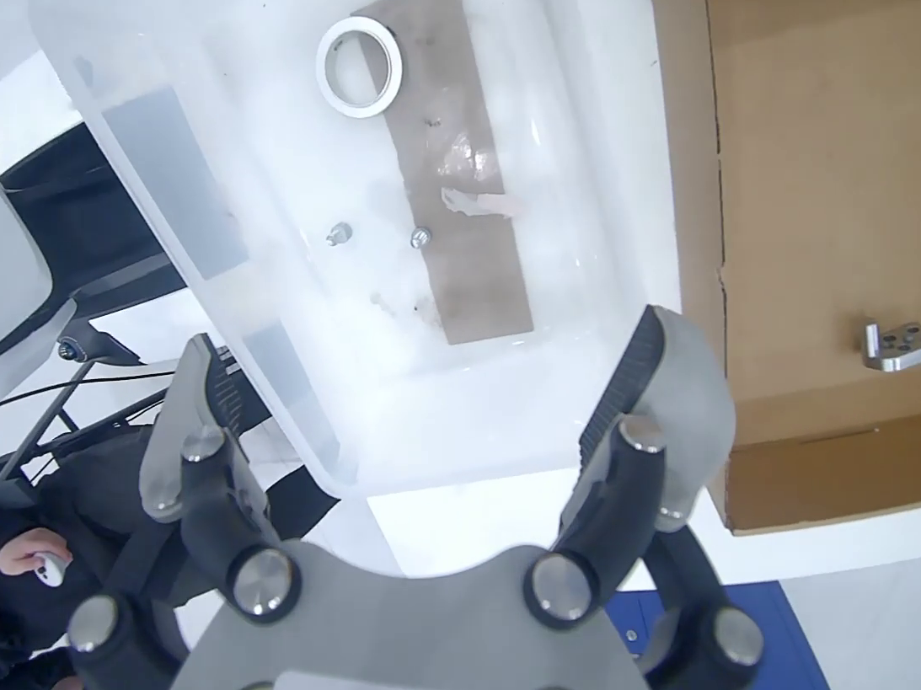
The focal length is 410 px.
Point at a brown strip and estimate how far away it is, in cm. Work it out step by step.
Position in the image: (463, 136)
Opposite edges: (400, 172), (494, 150)
Apparent size = √((494 - 400)² + (172 - 150)²) = 97 px
True size ≈ 5.7 cm
Depth = focal length × true size / apparent size = 410 × 5.7 / 97 = 24.1 cm
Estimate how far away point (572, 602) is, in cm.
5.4
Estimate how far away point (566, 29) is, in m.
0.207
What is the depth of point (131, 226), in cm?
68.7
